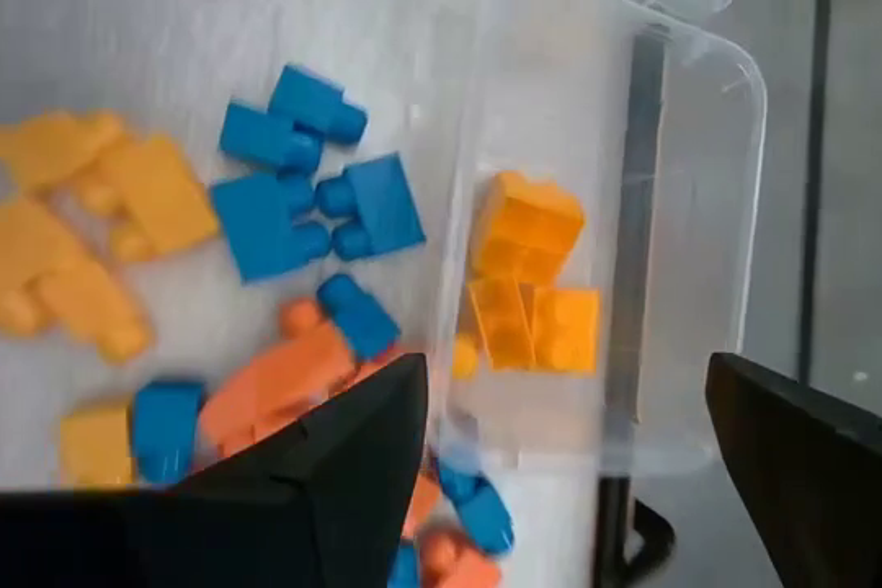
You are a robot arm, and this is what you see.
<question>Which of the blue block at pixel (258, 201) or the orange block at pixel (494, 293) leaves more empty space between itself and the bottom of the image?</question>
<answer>The blue block</answer>
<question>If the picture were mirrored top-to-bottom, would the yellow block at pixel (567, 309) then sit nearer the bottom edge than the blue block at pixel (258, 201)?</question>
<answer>No</answer>
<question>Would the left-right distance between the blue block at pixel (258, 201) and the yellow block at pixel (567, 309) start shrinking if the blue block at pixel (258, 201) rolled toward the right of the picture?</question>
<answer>Yes</answer>
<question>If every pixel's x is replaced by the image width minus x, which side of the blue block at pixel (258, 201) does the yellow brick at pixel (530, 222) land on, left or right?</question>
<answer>Left</answer>
